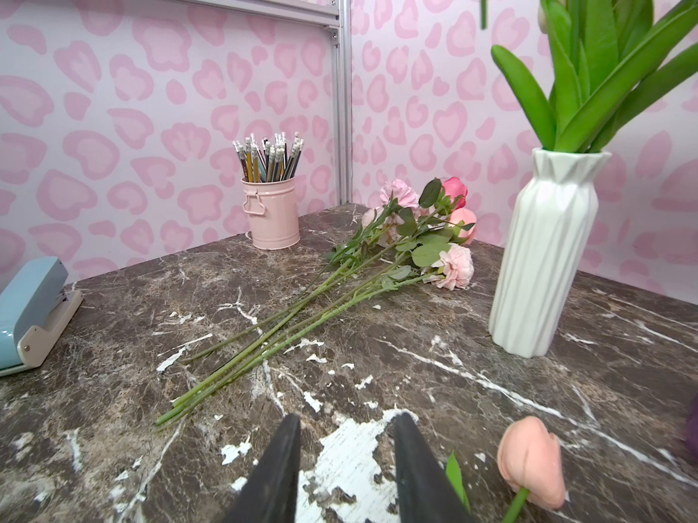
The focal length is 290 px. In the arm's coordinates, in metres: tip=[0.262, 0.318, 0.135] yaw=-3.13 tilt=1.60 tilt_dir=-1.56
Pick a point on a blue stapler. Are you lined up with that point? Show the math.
Blue stapler: pixel (14, 336)
Spot straight below the gripper: below the picture
Offset right in the picture ~ -0.322 m
Offset up in the picture ~ 0.161 m
Picture right, in the arm's axes = (cos(yaw), sin(yaw)) = (cos(-3.13), sin(-3.13)) = (-1.000, -0.012)
Picture up, in the arm's axes = (-sin(yaw), cos(yaw)) = (0.012, -1.000)
Move = offset right * picture right + offset up * picture up = -0.322 * (-1.000, -0.012) + 0.161 * (0.012, -1.000) = (0.324, -0.157) m
Target = tip + move = (0.262, 0.318) + (0.324, -0.157) = (0.586, 0.161) m
Distance to move = sqrt(0.324**2 + (-0.157)**2) = 0.360 m
Lined up (within 0.02 m)? 0.360 >= 0.02, so no
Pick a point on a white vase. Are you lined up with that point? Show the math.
White vase: pixel (555, 209)
Spot straight below the gripper: below the picture
Offset right in the picture ~ 0.169 m
Offset up in the picture ~ 0.164 m
Picture right, in the arm's axes = (cos(yaw), sin(yaw)) = (cos(-3.13), sin(-3.13)) = (-1.000, -0.012)
Picture up, in the arm's axes = (-sin(yaw), cos(yaw)) = (0.012, -1.000)
Move = offset right * picture right + offset up * picture up = 0.169 * (-1.000, -0.012) + 0.164 * (0.012, -1.000) = (-0.167, -0.166) m
Target = tip + move = (0.262, 0.318) + (-0.167, -0.166) = (0.095, 0.152) m
Distance to move = sqrt((-0.167)**2 + (-0.166)**2) = 0.235 m
Lined up (within 0.02 m)? 0.235 >= 0.02, so no
